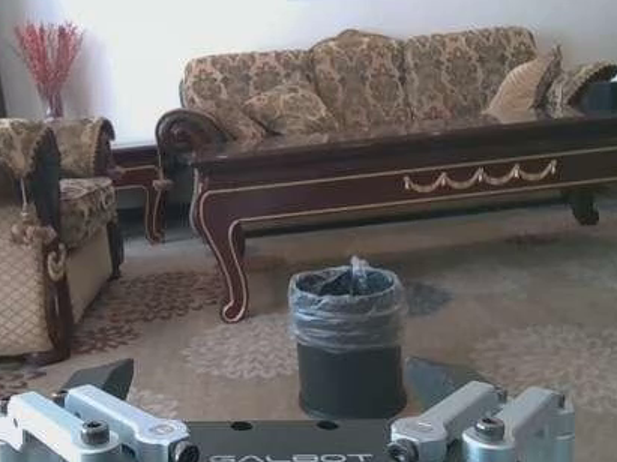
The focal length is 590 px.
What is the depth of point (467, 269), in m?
2.08
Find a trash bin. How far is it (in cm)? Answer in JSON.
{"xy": [347, 308], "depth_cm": 111.7}
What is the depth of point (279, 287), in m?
2.12
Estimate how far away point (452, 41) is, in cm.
339.0
